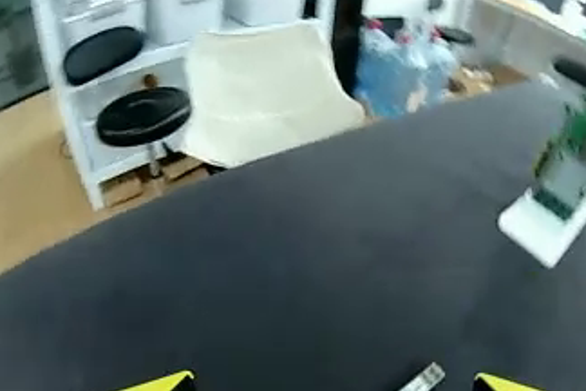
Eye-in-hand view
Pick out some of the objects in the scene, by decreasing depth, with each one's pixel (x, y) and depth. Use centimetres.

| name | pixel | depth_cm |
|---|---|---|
| black stool | [456, 37] | 221.3 |
| plastic water bottle | [377, 71] | 197.7 |
| white chair | [268, 91] | 123.1 |
| black stool | [143, 116] | 93.9 |
| black stool | [96, 55] | 89.2 |

